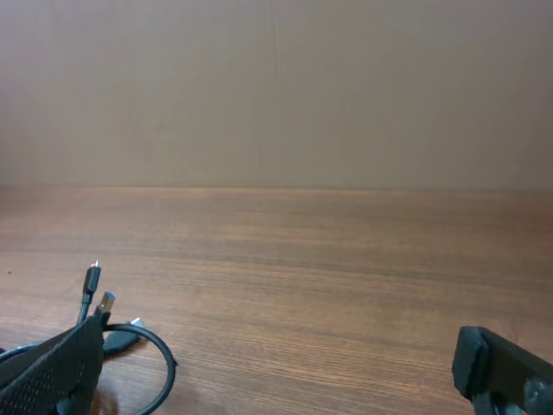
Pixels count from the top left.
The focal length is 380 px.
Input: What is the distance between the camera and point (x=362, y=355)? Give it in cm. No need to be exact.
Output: about 32cm
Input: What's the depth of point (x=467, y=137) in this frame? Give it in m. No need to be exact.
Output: about 0.54m
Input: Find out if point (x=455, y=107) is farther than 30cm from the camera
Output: yes
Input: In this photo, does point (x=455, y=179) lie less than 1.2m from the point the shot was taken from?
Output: yes
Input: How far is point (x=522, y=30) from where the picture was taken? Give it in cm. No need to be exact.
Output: about 47cm
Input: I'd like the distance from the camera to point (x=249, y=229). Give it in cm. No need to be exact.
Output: about 54cm
